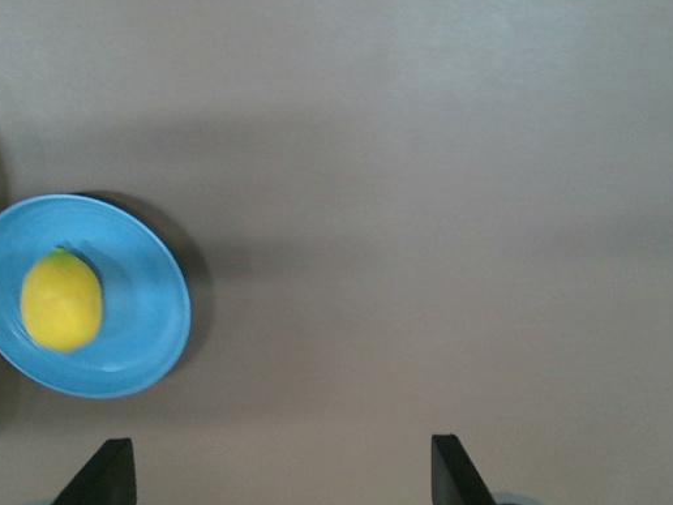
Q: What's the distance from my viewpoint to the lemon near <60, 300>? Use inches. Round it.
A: ~16 inches
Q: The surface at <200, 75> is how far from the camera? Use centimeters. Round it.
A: ~40 centimeters
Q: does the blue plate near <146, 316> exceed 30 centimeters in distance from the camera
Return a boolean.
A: True
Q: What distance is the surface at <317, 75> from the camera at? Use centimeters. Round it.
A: ~40 centimeters
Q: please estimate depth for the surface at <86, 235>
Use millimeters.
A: ~439 millimeters
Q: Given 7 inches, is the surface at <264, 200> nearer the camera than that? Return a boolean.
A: False
